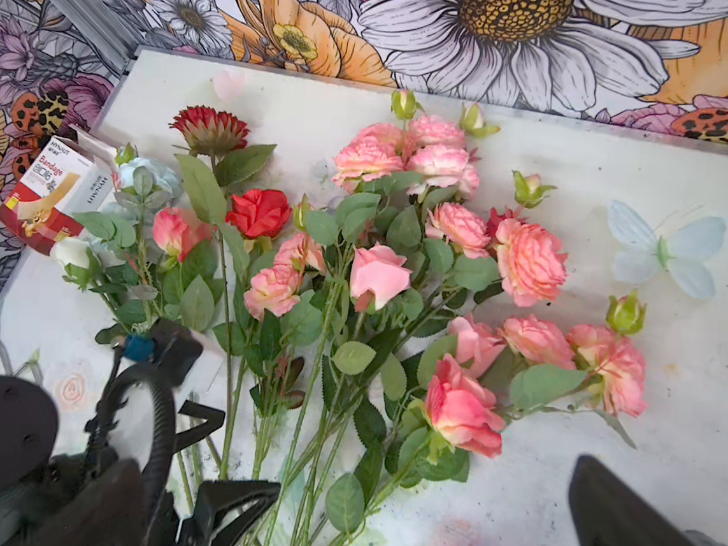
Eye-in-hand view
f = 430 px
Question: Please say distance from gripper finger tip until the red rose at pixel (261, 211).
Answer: 41.7cm

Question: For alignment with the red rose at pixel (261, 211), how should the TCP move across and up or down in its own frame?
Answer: 11.1cm left; 11.4cm down

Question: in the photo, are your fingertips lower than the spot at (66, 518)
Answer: no

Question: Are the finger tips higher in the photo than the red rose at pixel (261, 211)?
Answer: no

